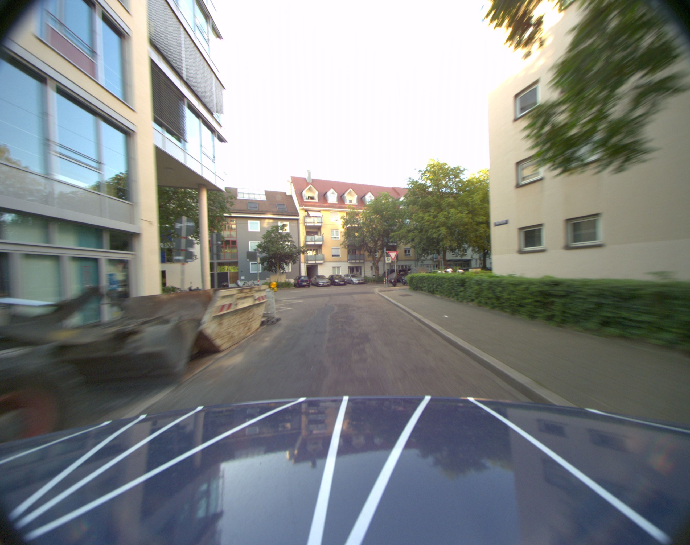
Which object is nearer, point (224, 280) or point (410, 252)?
point (224, 280)

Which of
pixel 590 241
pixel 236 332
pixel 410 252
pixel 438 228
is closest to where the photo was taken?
pixel 236 332

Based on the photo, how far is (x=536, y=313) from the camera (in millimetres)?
6230

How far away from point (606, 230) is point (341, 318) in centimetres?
889

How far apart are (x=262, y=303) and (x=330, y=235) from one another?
3159cm

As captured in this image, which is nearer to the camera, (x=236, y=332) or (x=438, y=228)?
(x=236, y=332)

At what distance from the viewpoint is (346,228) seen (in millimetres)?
39034

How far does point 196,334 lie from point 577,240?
1197 centimetres

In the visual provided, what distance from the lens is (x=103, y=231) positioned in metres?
6.90

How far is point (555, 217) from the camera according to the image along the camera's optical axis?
8.91 meters

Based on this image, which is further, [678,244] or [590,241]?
[590,241]

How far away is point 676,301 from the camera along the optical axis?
3.54 metres

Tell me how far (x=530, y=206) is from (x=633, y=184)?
2799 mm

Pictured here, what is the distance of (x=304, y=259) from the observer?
36.5m

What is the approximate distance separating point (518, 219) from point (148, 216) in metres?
14.2

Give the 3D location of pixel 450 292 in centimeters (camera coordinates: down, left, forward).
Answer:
(83, -493, 1144)

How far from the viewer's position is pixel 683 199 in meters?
6.31

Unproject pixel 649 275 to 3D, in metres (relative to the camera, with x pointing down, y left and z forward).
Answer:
(0.01, -8.60, 6.89)

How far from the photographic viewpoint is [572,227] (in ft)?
28.0

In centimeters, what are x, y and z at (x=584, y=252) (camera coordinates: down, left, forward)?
(-77, -805, 819)

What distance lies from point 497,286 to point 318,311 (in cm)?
681

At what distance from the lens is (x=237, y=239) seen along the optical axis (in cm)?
3308

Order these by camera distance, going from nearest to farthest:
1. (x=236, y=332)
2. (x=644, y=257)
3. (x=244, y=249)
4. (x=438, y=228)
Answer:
(x=236, y=332) → (x=644, y=257) → (x=438, y=228) → (x=244, y=249)
